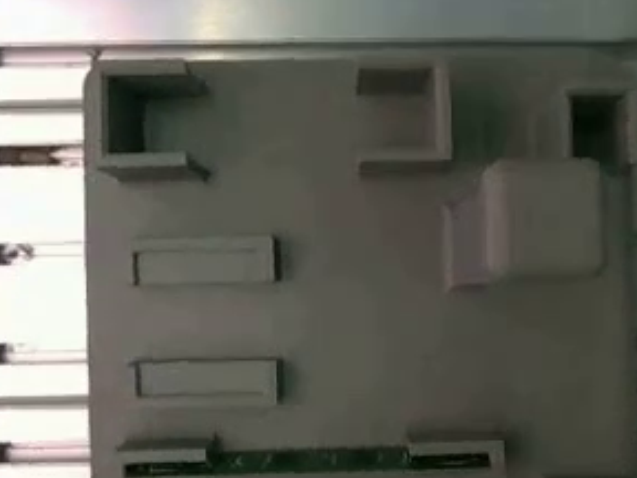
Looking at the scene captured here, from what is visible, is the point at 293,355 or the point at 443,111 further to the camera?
the point at 293,355

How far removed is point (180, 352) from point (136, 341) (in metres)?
0.018

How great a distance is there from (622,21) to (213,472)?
242 millimetres

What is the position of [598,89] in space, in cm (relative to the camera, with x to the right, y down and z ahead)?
(10.0, -5.3, 30.9)

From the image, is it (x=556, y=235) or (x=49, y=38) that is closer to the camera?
(x=556, y=235)

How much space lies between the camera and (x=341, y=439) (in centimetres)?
34.1

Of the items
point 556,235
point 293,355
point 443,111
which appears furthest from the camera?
point 293,355

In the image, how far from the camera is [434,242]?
34.4cm

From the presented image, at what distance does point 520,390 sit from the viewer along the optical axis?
0.341 meters

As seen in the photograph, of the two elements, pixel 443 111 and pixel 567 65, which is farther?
pixel 567 65

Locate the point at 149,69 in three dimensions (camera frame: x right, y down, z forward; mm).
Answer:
(-59, -59, 313)

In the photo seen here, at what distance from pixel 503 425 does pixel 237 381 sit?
106mm

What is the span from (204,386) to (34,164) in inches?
4.50

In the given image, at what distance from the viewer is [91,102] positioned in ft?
1.046

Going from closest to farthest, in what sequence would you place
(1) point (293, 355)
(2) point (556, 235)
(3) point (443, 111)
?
(2) point (556, 235)
(3) point (443, 111)
(1) point (293, 355)

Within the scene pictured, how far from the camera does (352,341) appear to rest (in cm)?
34.3

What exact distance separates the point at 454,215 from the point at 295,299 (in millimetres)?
70

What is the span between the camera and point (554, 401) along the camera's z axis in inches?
13.43

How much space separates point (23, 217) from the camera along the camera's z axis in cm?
35.6

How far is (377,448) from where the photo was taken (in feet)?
1.114

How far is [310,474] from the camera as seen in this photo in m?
0.341

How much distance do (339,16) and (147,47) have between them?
79 mm

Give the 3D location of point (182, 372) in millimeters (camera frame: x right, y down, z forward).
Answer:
(-52, 51, 335)
